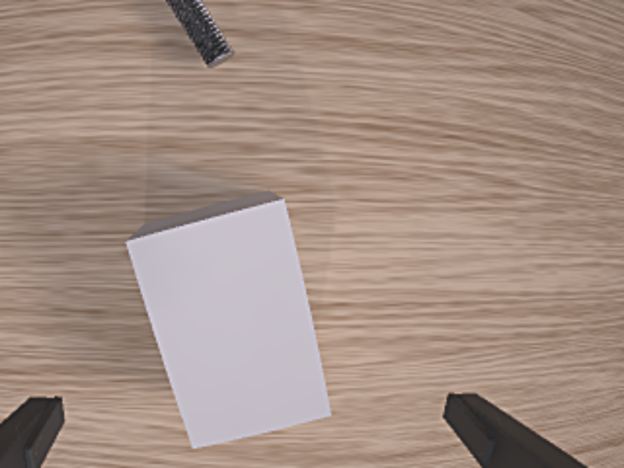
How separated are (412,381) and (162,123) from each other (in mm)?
154

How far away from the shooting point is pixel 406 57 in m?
0.189

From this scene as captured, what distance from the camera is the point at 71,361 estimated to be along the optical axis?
181mm

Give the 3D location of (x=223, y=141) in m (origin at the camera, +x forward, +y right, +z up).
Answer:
(0.180, -0.033, 0.035)

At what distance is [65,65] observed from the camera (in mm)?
163

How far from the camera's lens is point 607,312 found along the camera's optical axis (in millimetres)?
232

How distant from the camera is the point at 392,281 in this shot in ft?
0.664

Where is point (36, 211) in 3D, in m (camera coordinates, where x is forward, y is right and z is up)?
(0.169, -0.108, 0.010)

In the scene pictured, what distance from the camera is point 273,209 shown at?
146 mm

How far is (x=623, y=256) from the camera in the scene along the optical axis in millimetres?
228

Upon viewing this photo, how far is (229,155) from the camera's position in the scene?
0.595 feet

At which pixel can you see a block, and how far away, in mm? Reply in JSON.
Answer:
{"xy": [231, 318], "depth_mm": 149}
